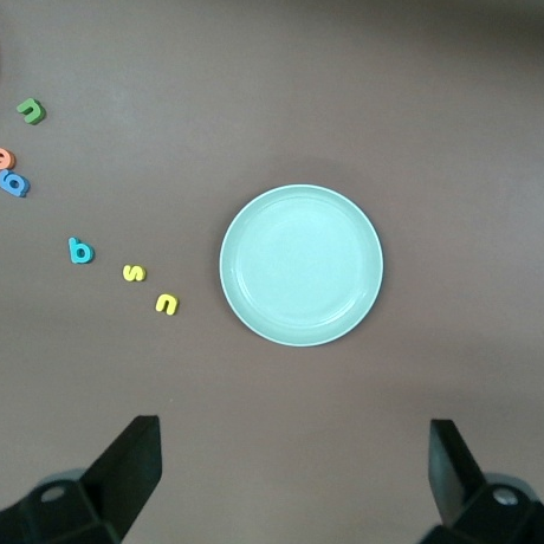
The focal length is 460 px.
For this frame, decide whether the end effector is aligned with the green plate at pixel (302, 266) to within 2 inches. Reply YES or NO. YES.
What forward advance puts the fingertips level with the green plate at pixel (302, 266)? 41.8 centimetres.
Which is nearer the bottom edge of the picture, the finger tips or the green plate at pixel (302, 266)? The finger tips.
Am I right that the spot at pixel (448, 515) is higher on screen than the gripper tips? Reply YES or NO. NO.
